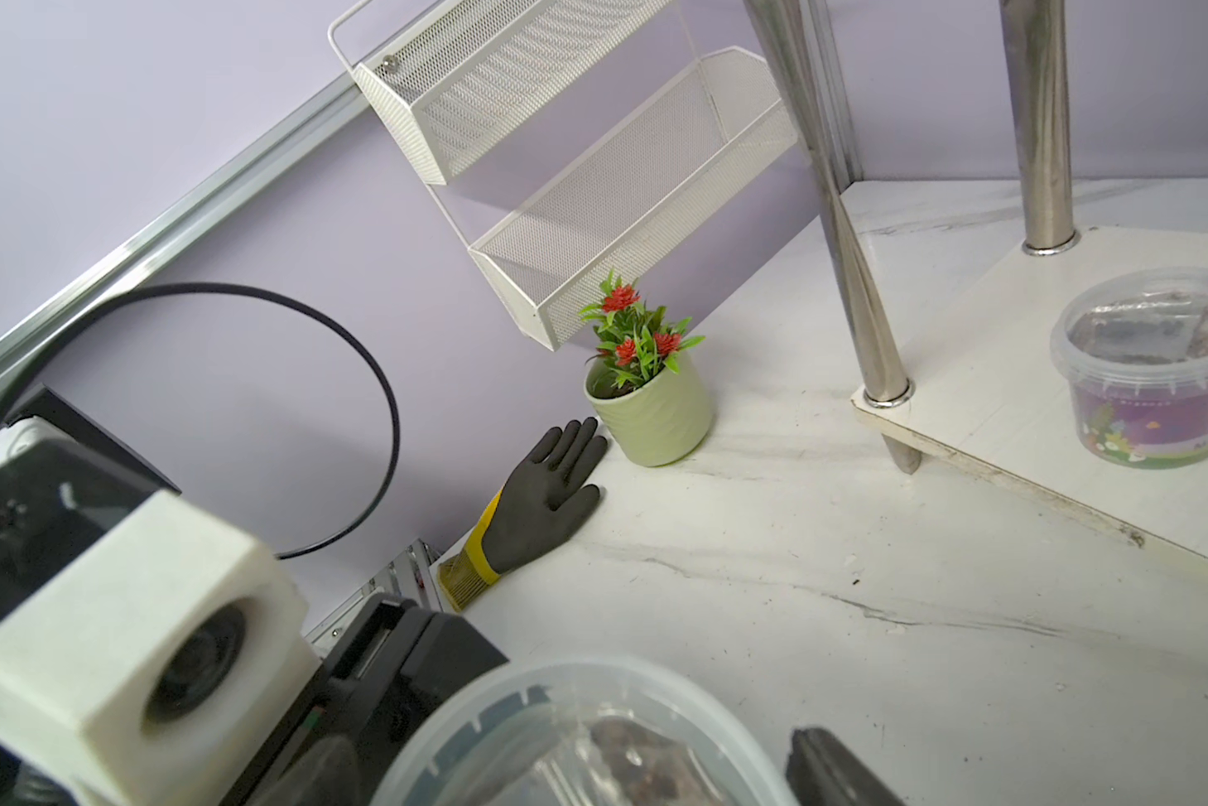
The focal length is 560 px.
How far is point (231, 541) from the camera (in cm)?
8.6
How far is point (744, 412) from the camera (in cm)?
54.2
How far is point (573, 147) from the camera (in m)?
0.596
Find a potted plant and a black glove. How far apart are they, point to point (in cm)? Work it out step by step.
Potted plant: at (646, 388), depth ≈ 48.7 cm
Black glove: at (546, 503), depth ≈ 57.4 cm
Gap in the image plane ≈ 13.6 cm
Depth gap = 57.4 - 48.7 = 8.7 cm
Total distance = √(gap in the image plane² + depth gap²) = √(13.6² + 8.7²) = 16.1 cm
